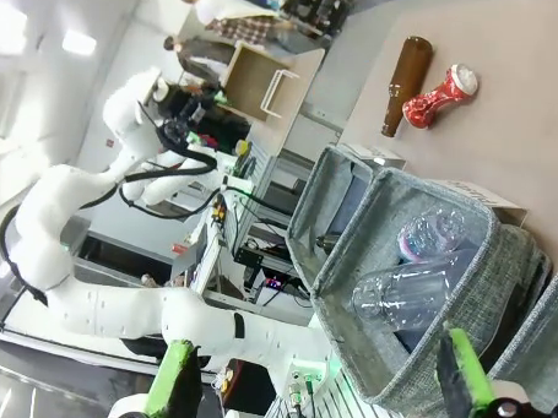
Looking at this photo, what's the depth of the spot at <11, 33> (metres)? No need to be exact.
2.56

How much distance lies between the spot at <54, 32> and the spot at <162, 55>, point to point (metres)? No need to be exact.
2.01

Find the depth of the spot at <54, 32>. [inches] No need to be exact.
127

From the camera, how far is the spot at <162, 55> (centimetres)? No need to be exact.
515

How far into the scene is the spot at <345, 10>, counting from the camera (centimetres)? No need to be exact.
453

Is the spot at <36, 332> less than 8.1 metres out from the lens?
Yes.

